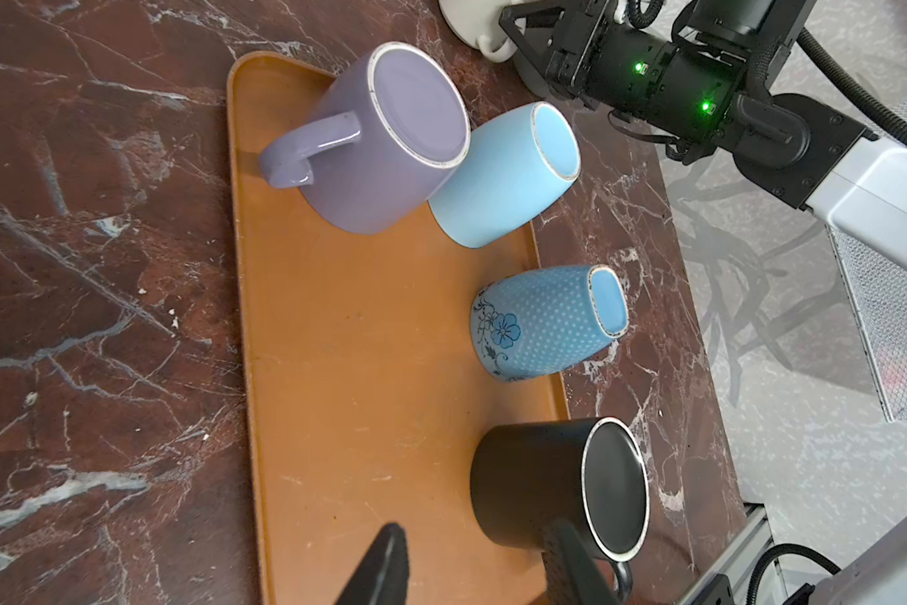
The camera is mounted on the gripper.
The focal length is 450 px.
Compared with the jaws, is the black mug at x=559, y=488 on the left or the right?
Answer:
Right.
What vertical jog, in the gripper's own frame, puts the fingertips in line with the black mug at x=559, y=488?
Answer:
Down: 135mm.
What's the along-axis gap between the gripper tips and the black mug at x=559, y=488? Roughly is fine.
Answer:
132mm.
